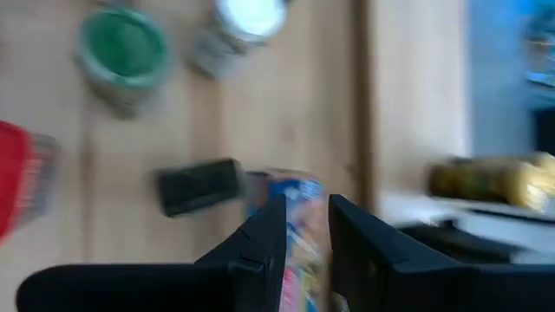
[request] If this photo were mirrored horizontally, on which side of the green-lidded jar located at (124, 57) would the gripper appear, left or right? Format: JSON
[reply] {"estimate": "left"}
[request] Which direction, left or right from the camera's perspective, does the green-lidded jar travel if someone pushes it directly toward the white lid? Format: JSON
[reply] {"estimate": "right"}
